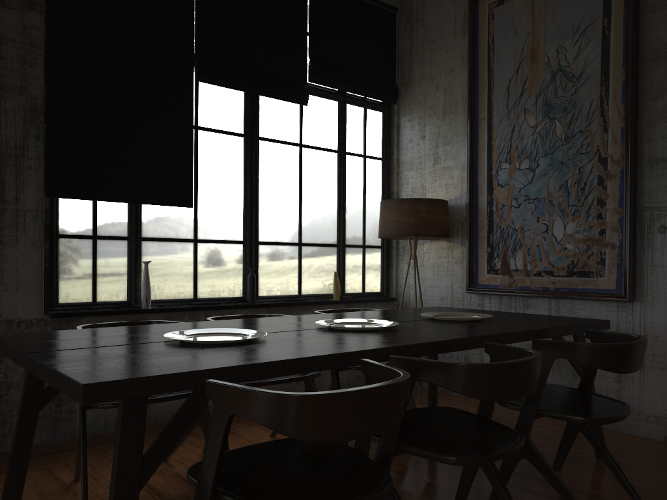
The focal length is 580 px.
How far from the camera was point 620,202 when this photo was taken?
4802 millimetres

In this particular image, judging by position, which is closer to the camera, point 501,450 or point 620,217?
point 501,450

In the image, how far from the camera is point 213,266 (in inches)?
213

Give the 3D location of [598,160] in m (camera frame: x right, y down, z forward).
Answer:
(2.27, -0.93, 4.94)

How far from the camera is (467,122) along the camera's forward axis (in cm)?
591

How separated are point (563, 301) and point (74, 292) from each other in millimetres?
4211

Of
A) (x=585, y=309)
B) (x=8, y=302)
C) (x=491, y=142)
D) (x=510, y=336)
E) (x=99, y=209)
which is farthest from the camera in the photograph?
(x=491, y=142)

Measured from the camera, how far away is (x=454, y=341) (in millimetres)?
3079

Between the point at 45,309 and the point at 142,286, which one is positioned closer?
the point at 45,309

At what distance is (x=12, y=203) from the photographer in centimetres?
424

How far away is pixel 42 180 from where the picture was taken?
437 cm

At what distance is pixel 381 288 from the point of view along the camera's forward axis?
269 inches

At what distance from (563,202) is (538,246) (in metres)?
0.46

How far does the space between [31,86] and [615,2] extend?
4.73m

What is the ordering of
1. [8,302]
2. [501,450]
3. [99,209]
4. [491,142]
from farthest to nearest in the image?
[491,142]
[99,209]
[8,302]
[501,450]

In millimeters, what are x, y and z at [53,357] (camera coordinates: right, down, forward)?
(-1151, 367, 2376)

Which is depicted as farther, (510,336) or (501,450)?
(510,336)

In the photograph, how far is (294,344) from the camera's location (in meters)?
2.81

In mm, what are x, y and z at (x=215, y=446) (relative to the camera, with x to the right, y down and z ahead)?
(-403, 609, 1978)

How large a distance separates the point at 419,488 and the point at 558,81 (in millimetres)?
3779

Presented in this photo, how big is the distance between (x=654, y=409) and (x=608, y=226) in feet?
5.03

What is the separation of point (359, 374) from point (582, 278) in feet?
8.56

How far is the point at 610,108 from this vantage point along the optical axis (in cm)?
487
